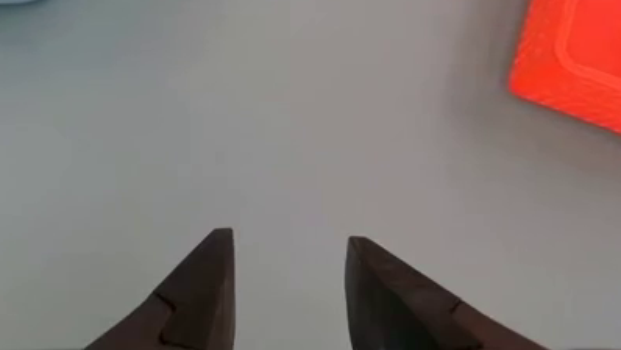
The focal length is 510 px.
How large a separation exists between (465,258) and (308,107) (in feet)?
0.326

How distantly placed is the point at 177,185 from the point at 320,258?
7.2cm

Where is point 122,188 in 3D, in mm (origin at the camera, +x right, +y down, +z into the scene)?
(-84, 6, 218)

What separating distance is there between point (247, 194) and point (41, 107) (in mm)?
103

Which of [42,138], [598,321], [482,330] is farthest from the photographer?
[598,321]

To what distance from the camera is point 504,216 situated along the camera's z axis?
0.246 metres

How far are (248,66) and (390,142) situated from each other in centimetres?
7.5

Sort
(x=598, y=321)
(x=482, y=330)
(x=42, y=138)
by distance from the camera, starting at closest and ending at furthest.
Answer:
(x=482, y=330) → (x=42, y=138) → (x=598, y=321)

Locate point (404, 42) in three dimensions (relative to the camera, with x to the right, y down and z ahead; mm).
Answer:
(45, -64, 251)

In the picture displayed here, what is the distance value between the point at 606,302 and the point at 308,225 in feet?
0.462

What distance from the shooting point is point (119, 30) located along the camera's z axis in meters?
0.228

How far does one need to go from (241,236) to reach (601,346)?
0.556 feet

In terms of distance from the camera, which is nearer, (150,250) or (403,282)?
(403,282)

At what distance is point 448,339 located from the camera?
66 mm

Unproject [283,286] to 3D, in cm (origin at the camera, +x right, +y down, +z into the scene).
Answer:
(-1.3, 4.9, 22.3)

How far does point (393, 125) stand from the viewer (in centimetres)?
24.4

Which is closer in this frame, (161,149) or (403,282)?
(403,282)

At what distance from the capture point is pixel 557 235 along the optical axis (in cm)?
24.9

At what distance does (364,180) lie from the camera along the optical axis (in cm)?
23.7

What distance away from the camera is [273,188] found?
22.9 cm

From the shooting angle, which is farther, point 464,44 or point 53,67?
point 464,44

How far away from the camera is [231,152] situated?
0.750ft

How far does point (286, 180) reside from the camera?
0.231 m
